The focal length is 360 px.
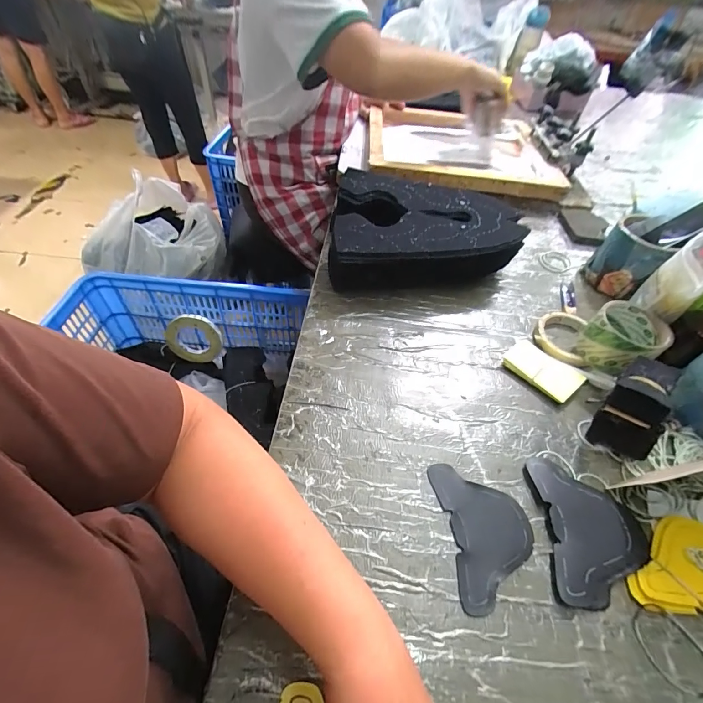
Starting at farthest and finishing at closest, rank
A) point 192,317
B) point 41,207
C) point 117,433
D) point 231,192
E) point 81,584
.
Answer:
point 41,207 > point 231,192 > point 192,317 > point 117,433 > point 81,584

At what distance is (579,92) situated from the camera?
1.07 meters

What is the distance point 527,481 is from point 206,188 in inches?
89.24

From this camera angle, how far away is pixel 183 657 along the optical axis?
29.9cm

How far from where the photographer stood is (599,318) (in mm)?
473

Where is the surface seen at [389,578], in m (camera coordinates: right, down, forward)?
(0.035, 0.207, 0.333)

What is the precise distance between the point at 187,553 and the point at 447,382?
0.36 m

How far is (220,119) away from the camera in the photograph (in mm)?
2291

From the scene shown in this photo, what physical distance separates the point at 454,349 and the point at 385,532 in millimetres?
264

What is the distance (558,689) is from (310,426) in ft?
1.02

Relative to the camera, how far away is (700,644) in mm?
317

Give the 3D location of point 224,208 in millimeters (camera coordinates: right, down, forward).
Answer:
(-491, -552, 1403)

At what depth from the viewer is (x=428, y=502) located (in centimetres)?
38.0

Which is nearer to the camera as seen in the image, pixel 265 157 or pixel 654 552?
pixel 654 552

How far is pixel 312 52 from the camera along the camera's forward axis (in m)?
0.62

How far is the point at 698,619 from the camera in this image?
328mm

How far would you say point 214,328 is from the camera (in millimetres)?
914

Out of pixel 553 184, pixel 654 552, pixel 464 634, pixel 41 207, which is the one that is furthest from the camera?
pixel 41 207

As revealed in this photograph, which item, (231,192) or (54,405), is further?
(231,192)

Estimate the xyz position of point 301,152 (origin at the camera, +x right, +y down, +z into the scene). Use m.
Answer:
(-0.111, -0.438, 0.804)

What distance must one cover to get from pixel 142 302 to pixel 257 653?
0.80 m

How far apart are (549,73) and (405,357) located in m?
1.12

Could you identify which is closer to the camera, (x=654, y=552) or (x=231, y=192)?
(x=654, y=552)
